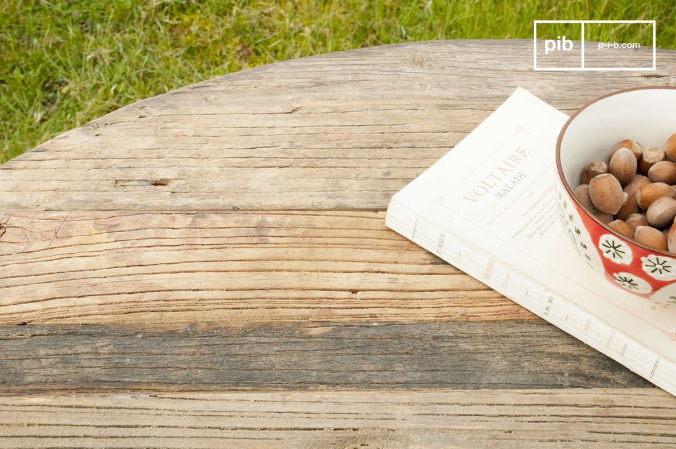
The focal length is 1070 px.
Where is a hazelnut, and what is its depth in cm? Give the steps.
Location: (607, 193)
Edge pixels: (591, 178), (620, 207)
Span in the image = √((620 − 591)² + (207 − 178)²) = 41 px
True span ≈ 2.2 cm
Depth = focal length × true span ÷ span in the image = 1070 × 2.2 ÷ 41 = 57.4 cm
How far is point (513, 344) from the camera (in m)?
0.603
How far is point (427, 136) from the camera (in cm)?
70.6
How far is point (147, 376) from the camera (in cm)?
59.1
